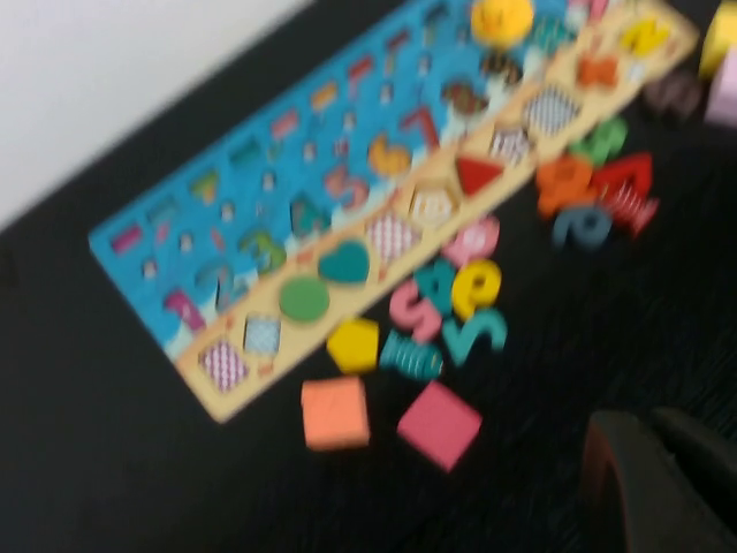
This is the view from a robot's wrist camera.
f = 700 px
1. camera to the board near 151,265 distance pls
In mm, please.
~518 millimeters.
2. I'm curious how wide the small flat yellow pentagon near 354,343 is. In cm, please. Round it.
~4 centimeters.
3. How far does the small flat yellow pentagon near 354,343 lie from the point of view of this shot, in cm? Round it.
~47 centimeters.
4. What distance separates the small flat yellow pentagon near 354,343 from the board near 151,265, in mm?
~166 millimeters.
